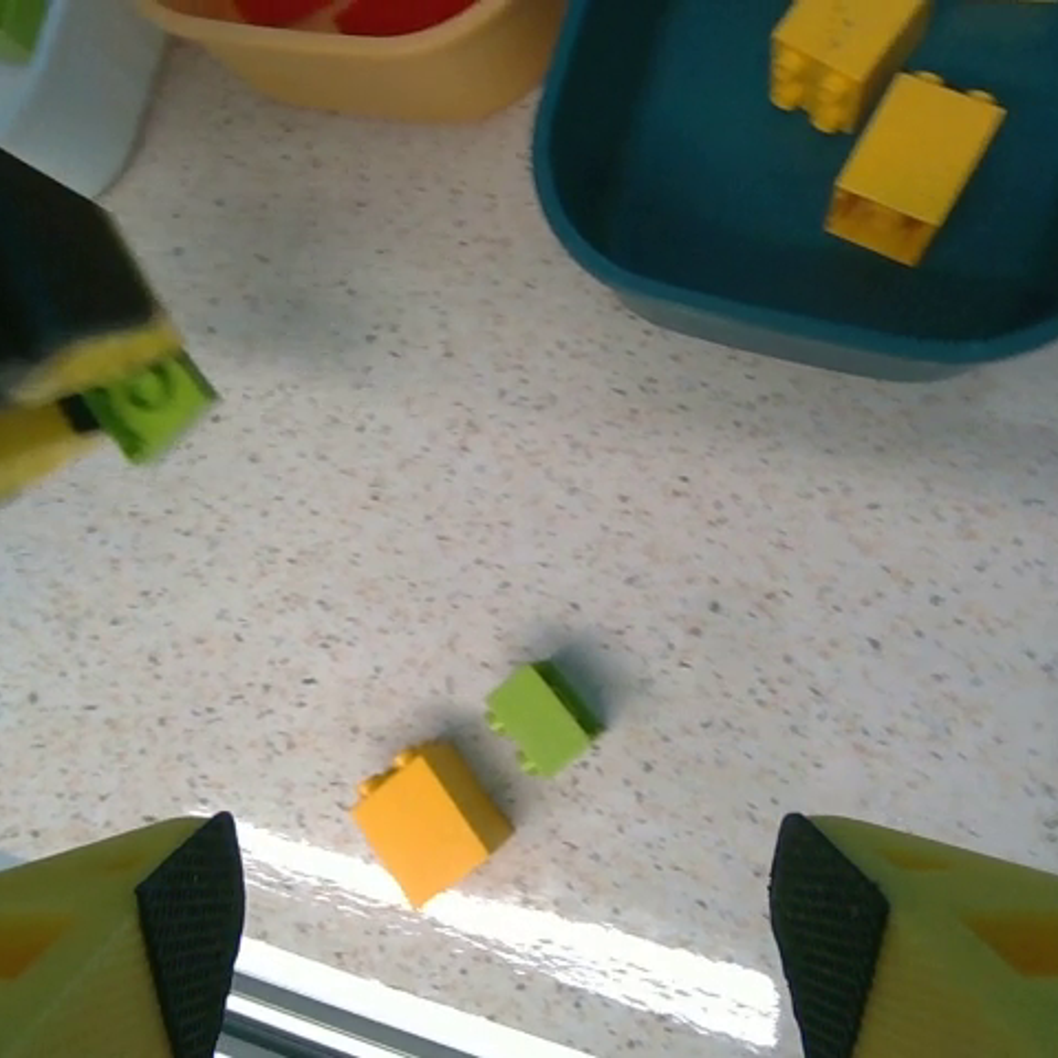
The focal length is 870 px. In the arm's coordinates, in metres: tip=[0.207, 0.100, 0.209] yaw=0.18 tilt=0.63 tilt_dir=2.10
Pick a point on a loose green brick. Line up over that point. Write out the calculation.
Loose green brick: at (545, 715)
Where the gripper would land: (651, 715)
Error right in the picture ≈ -0.029 m
Error up in the picture ≈ 0.002 m
Picture right, in the arm's axes = (cos(yaw), sin(yaw)) = (cos(0.18), sin(0.18)) = (0.984, 0.179)
Picture up, in the arm's axes = (-sin(yaw), cos(yaw)) = (-0.179, 0.984)
Move = error right * picture right + error up * picture up = -0.029 * (0.984, 0.179) + 0.002 * (-0.179, 0.984) = (-0.029, -0.003) m
Target = tip + move = (0.207, 0.100) + (-0.029, -0.003) = (0.178, 0.097) m
Distance to move = sqrt((-0.029)^2 + (-0.003)^2) = 0.029 m
Lined up before the move (within 0.02 m)? 0.029 >= 0.02, so no
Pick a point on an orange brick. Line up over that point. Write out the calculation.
Orange brick: at (428, 821)
Where the gripper would land: (651, 715)
Error right in the picture ≈ -0.068 m
Error up in the picture ≈ -0.031 m
Picture right, in the arm's axes = (cos(yaw), sin(yaw)) = (cos(0.18), sin(0.18)) = (0.984, 0.179)
Picture up, in the arm's axes = (-sin(yaw), cos(yaw)) = (-0.179, 0.984)
Move = error right * picture right + error up * picture up = -0.068 * (0.984, 0.179) + (-0.031) * (-0.179, 0.984) = (-0.061, -0.043) m
Target = tip + move = (0.207, 0.100) + (-0.061, -0.043) = (0.146, 0.057) m
Distance to move = sqrt((-0.061)^2 + (-0.043)^2) = 0.075 m
Lined up before the move (within 0.02 m)? 0.075 >= 0.02, so no
